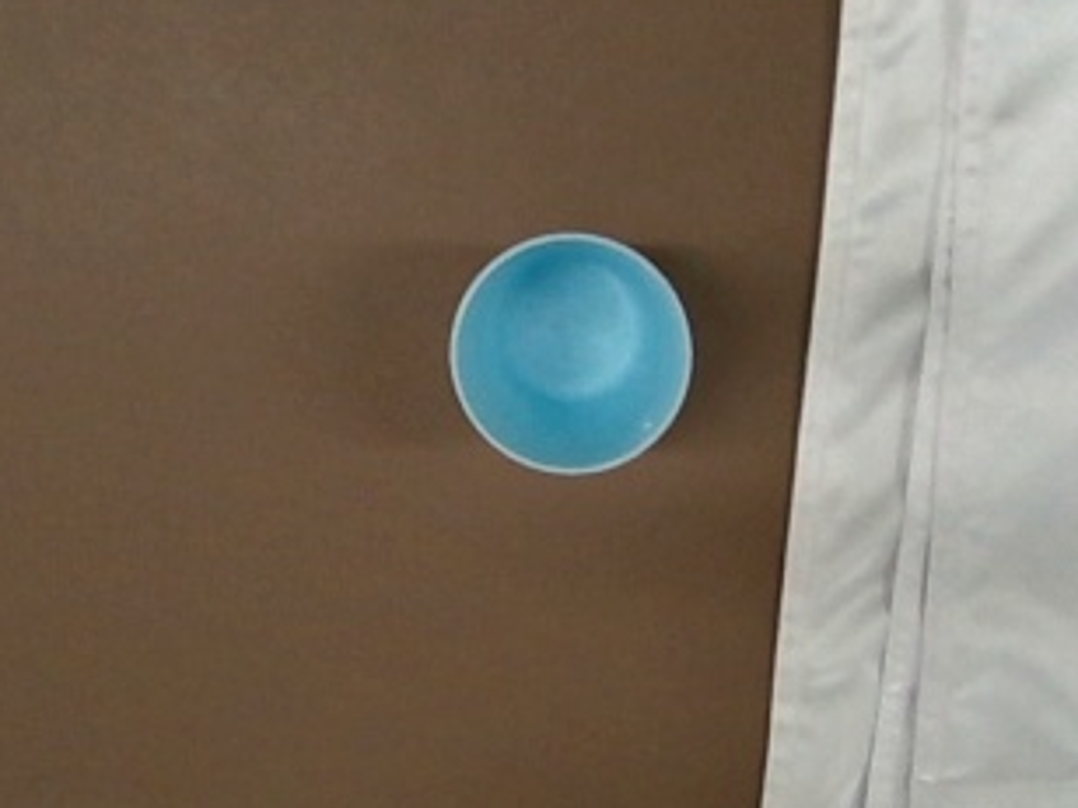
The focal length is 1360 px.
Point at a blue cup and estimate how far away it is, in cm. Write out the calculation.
Pixel: (575, 358)
Edges: (449, 355), (694, 355)
Span in the image = 694 - 449 = 245 px
True span ~ 8.7 cm
Distance from the camera = focal length * true span / span in the image = 1360 * 8.7 / 245 = 48.3 cm
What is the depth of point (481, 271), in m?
0.51
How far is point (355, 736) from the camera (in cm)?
53.8
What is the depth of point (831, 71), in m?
0.50
